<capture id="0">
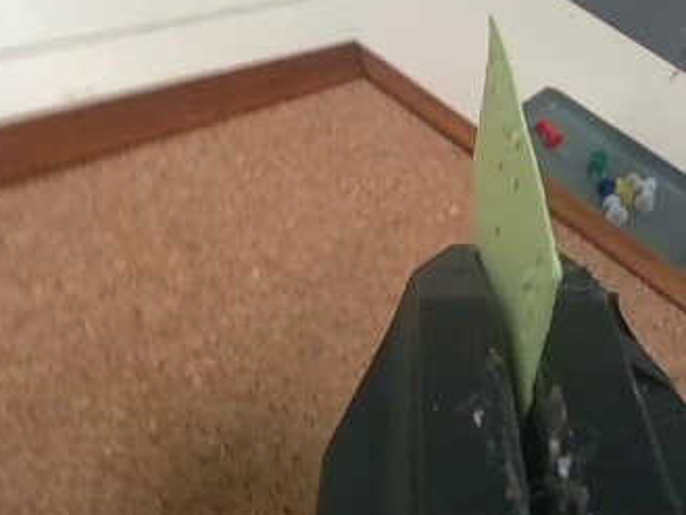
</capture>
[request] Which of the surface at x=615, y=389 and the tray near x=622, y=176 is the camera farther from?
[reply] The tray near x=622, y=176.
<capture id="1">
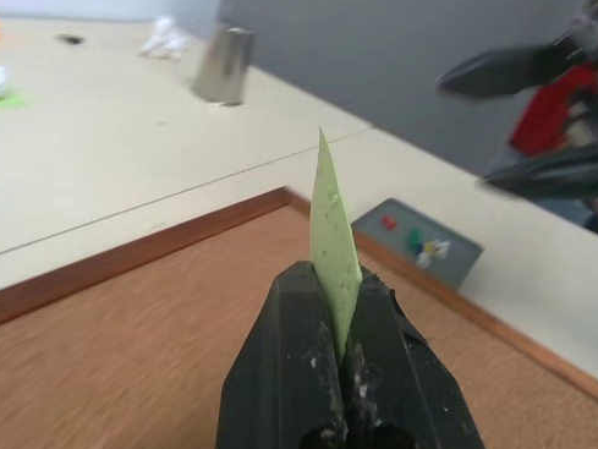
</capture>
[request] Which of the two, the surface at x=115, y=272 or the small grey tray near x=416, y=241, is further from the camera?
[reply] The small grey tray near x=416, y=241.
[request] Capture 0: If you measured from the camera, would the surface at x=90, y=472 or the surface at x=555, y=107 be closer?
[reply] The surface at x=90, y=472.
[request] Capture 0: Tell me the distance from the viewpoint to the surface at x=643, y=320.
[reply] 24 cm.
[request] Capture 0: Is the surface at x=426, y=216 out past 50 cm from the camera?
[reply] No.
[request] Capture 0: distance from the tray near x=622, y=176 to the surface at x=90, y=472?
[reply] 27 cm.
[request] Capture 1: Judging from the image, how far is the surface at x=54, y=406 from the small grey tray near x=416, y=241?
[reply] 30 cm.
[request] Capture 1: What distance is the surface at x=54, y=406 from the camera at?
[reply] 17 cm.
